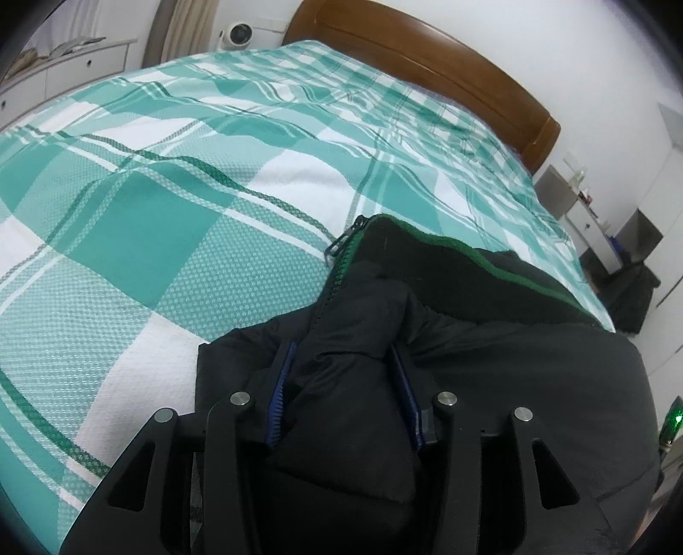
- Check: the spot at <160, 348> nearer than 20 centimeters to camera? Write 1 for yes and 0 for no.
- 1
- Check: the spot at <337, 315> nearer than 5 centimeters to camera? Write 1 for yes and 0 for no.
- 0
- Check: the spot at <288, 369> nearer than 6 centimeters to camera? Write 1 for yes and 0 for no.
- 0
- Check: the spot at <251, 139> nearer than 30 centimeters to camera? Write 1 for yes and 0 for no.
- 1
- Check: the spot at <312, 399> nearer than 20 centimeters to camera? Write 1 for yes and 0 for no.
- 1
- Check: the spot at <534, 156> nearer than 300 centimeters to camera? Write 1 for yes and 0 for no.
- 1
